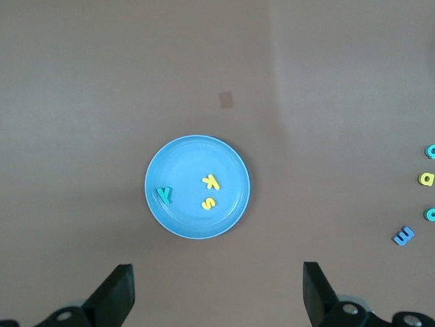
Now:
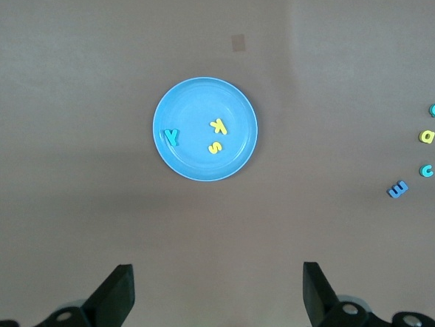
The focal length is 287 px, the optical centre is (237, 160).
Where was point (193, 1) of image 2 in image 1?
[181, 65]
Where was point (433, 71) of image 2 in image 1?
[423, 113]
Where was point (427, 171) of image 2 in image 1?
[432, 215]
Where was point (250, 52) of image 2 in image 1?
[238, 107]
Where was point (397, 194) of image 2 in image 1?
[403, 241]
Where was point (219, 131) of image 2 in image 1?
[212, 186]
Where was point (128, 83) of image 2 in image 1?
[121, 145]
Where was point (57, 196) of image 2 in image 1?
[51, 261]
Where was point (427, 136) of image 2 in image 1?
[426, 178]
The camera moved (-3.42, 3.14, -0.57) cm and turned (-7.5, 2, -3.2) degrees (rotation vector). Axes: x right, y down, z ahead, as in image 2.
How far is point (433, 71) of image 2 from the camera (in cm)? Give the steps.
In image 1: (423, 113)
Lens distortion: small
With the camera's turn undone = (423, 113) rotated by (7.5, -2, 3.2) degrees = (417, 85)
Parallax in x = 417 - 433 = -16 px
Pixels from centre = 417 - 237 = 180 px
Depth = (focal length * move right - pixels from centre * move ahead) / parallax = (287 * (-3.42) - 180 * (-0.57)) / (-16) = (-981.54 - (-102.6)) / (-16) = -878.94 / (-16) = 54.9 cm
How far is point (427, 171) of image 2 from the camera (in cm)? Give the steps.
In image 1: (432, 215)
Lens distortion: small
With the camera's turn undone = (432, 215) rotated by (7.5, -2, 3.2) degrees = (412, 186)
Parallax in x = 412 - 427 = -15 px
Pixels from centre = 412 - 237 = 175 px
Depth = (focal length * move right - pixels from centre * move ahead) / parallax = (287 * (-3.42) - 175 * (-0.57)) / (-15) = (-981.54 - (-99.75)) / (-15) = -881.79 / (-15) = 58.8 cm
